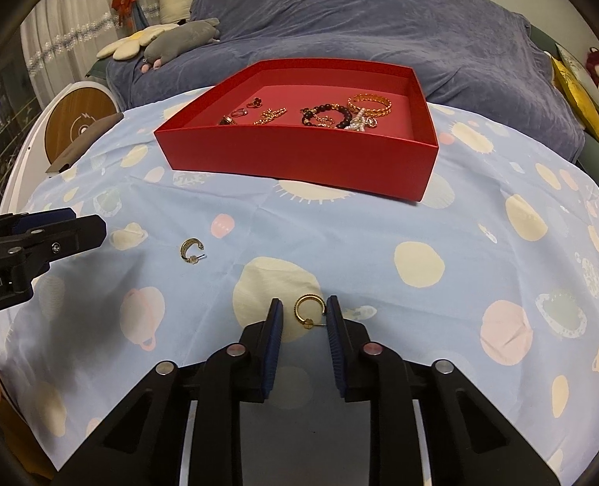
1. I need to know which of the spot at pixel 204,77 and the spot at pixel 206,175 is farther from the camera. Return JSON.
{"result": "spot at pixel 204,77"}
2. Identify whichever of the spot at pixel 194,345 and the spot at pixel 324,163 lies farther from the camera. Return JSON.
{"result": "spot at pixel 324,163"}
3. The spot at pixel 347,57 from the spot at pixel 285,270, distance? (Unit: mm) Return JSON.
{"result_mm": 763}
